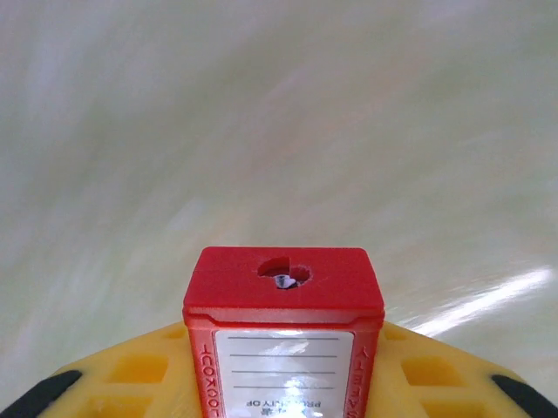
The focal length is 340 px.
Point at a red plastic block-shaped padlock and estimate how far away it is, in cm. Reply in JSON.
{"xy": [283, 321], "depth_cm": 6.6}
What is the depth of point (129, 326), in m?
0.189
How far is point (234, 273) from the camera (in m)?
0.073
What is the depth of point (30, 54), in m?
0.177
